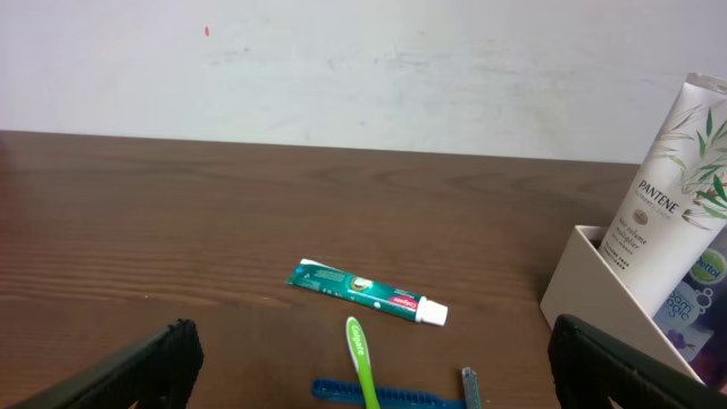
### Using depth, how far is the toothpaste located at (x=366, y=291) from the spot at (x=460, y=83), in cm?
I get 39 cm.

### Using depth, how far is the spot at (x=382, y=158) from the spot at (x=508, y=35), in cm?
I get 26 cm.

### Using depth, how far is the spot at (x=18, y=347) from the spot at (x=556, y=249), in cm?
I get 50 cm.

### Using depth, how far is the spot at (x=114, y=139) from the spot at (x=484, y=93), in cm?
I get 59 cm.

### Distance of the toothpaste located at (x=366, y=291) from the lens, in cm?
About 32 cm.

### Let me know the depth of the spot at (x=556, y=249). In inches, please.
That's 16 in.

